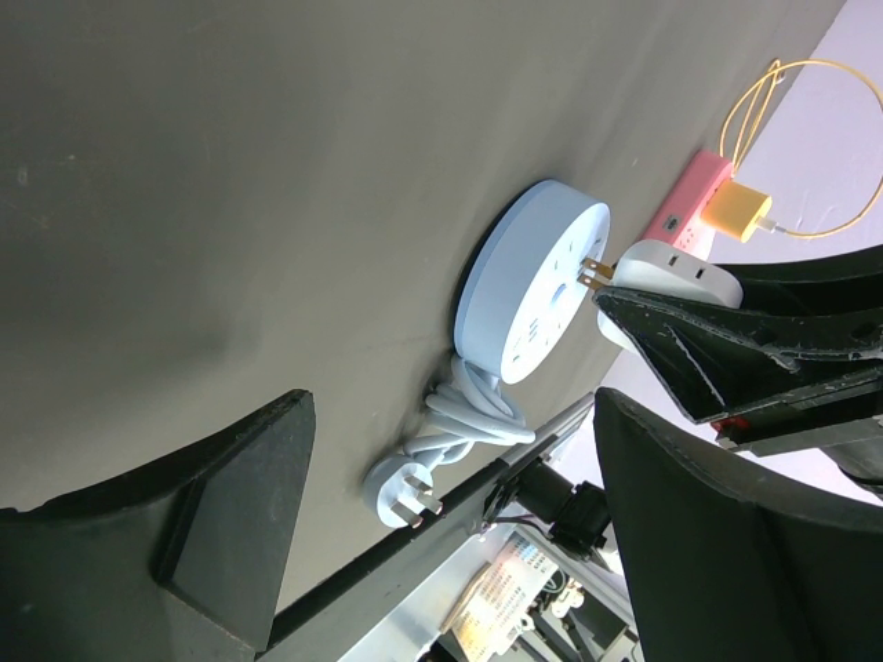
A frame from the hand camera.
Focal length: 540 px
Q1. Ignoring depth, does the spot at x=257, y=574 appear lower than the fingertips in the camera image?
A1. Yes.

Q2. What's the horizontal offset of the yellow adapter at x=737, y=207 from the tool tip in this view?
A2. With respect to the gripper tips, the lateral displacement of the yellow adapter at x=737, y=207 is 25.4 cm to the right.

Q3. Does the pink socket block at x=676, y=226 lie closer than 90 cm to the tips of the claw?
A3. yes

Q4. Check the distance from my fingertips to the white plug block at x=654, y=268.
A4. The distance separating the white plug block at x=654, y=268 from the fingertips is 13.4 cm.

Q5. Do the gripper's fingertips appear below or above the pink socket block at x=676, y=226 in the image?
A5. The gripper's fingertips appear below the pink socket block at x=676, y=226 in the image.

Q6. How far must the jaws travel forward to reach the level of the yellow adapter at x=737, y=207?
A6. The fingertips would come level with the yellow adapter at x=737, y=207 after a forward move of 31.5 cm.

